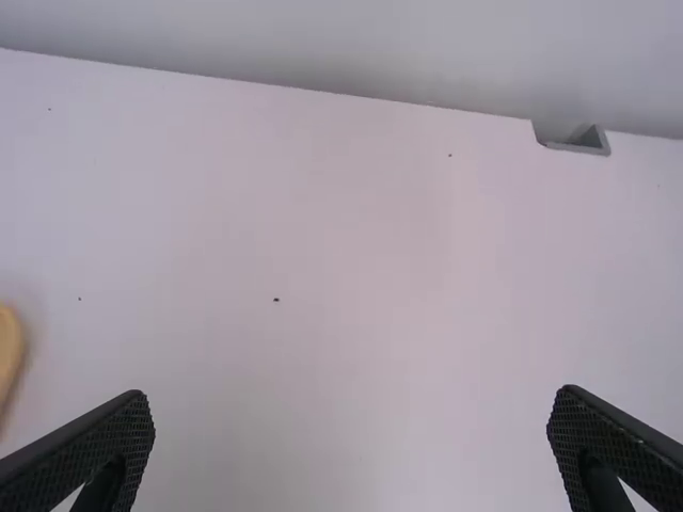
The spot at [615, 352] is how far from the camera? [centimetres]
26.0 cm
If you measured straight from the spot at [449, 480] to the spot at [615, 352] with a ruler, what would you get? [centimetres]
13.7 cm
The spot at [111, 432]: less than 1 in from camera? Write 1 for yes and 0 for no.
0
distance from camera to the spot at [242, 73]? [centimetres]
34.6 cm
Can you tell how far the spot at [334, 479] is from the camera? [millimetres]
203 mm
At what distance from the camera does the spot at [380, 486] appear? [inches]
8.0 in
